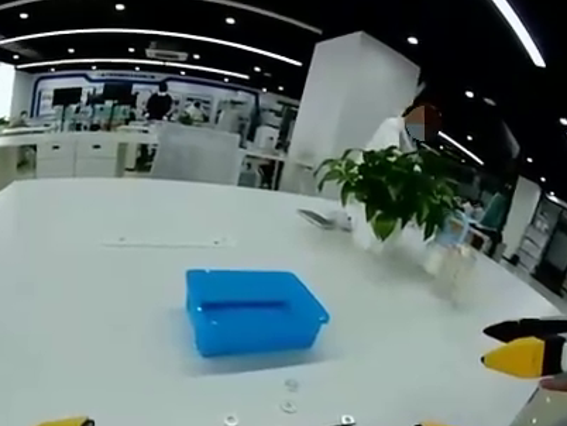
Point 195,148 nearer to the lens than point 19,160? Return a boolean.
True
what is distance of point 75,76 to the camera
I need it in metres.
4.17
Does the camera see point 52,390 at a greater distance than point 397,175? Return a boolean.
False
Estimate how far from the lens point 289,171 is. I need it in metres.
3.58
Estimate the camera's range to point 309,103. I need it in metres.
3.41
